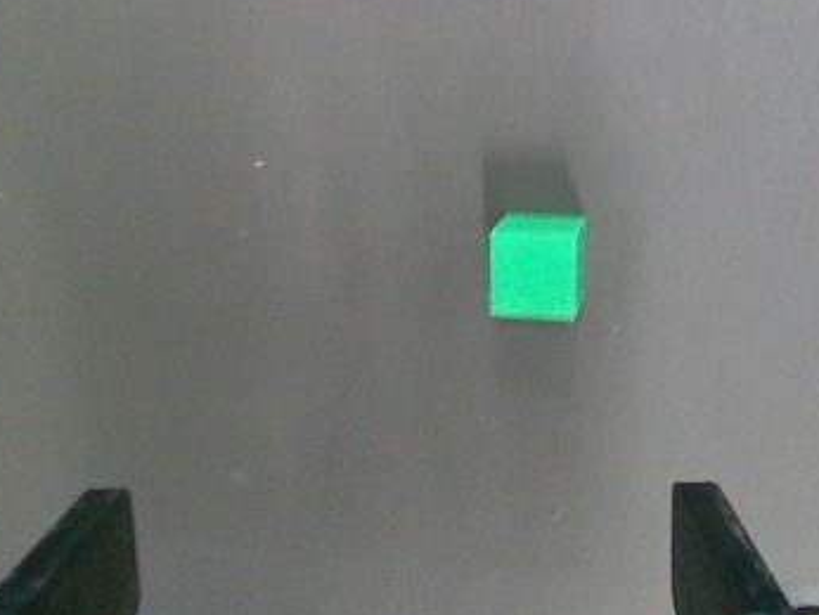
What's the vertical misalignment between the gripper heading and the green cube, seen in the wrist cam in centimeters? Roughly is fine.
=> 2 centimetres up
left or right to line up w/ the green cube?
=> Right
Along the approach direction, how far is the green cube past the fingertips in centimeters? Roughly is fine.
=> 21 centimetres
